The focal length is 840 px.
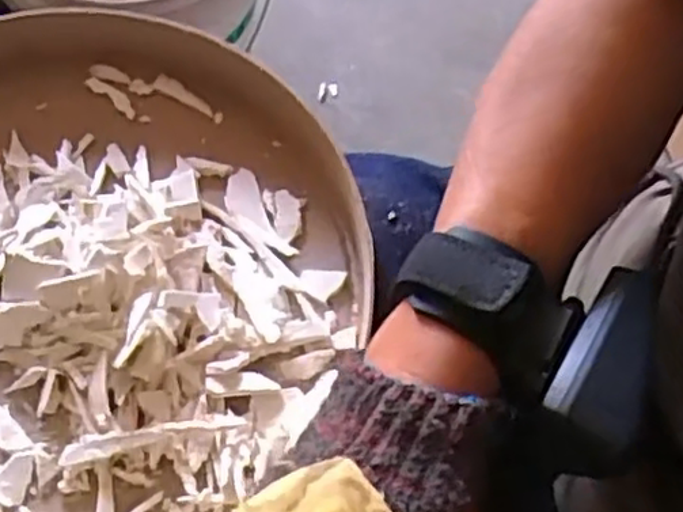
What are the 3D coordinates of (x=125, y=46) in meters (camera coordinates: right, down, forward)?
(-0.123, -0.120, 0.460)

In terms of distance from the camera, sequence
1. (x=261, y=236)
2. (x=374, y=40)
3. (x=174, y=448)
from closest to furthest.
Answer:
(x=174, y=448) → (x=261, y=236) → (x=374, y=40)

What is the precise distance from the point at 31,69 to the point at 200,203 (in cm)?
13.1

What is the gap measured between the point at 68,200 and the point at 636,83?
0.27 meters

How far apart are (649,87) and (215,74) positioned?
0.23m

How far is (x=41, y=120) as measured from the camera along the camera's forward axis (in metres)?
0.45

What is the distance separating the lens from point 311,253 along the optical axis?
42.8cm

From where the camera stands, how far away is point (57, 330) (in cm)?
38.8

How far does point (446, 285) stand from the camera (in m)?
0.28

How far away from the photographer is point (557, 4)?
0.32 meters

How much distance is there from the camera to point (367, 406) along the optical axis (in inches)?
11.12

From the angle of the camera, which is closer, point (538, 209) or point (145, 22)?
point (538, 209)

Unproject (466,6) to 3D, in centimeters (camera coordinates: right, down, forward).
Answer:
(16.6, -33.8, 113.8)

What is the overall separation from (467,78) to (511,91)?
0.80m

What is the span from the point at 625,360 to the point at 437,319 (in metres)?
0.06

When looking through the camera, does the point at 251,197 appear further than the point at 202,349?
Yes

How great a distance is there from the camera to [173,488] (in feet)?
1.24

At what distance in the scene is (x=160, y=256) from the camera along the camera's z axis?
400 millimetres

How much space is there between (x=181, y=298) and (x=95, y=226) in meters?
0.06

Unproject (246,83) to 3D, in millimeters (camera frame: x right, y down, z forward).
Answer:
(-51, -93, 444)

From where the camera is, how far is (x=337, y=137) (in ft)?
3.53

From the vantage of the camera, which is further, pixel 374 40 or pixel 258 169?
pixel 374 40

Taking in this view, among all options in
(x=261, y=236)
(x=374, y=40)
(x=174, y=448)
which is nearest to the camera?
(x=174, y=448)
